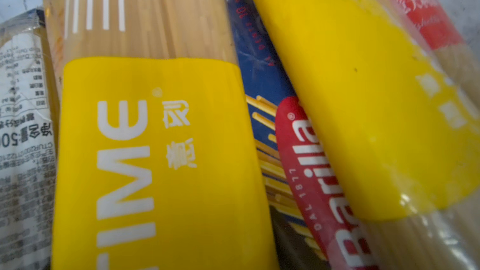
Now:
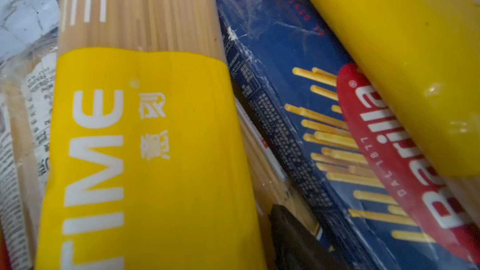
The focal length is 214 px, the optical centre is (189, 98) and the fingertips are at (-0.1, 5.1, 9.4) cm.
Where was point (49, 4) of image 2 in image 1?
out of view
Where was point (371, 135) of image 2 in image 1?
[299, 168]
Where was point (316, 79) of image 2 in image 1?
[258, 107]
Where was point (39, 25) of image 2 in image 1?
[24, 4]
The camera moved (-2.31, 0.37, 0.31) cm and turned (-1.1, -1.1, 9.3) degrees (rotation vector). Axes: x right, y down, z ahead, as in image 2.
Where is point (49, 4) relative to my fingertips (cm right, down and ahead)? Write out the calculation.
Match in image 1: out of view, so can't triangulate
Depth ≈ 20.5 cm
Right of the camera ≈ -13.4 cm
Down from the camera ≈ -8.4 cm
From the fingertips = (right, down, depth) − fingertips = (-13.4, -8.4, 20.5) − (-0.1, 5.1, 9.4) = (-13.3, -13.5, 11.1) cm
If I closed now, would that point be between the fingertips? no
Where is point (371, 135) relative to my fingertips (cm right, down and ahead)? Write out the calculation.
Match in image 1: (299, 168)
Lens distortion: small
Corrected for the turn = (299, 168) rotated by (1.1, 1.1, -9.3) degrees = (313, 145)
Parallax in x = 313 − 371 = -58 px
Pixels from centre = 313 − 189 = 124 px
Depth = (focal length × move right − pixels from centre × move ahead) ÷ parallax = (214 × (-2.31) − 124 × 0.31) ÷ (-58) = (-494.34 − 38.44) ÷ (-58) = -532.78 ÷ (-58) = 9.2 cm
Right of the camera = (x − centre x) × depth ÷ focal length = (371 − 189) × 9.2 ÷ 214 = 7.8 cm
Down from the camera = (y − centre y) × depth ÷ focal length = (135 − 98) × 9.2 ÷ 214 = 1.6 cm
From the fingertips = (right, down, depth) − fingertips = (7.8, 1.6, 9.2) − (-0.1, 5.1, 9.4) = (7.9, -3.5, -0.2) cm
If I closed now, would that point be between the fingertips? no
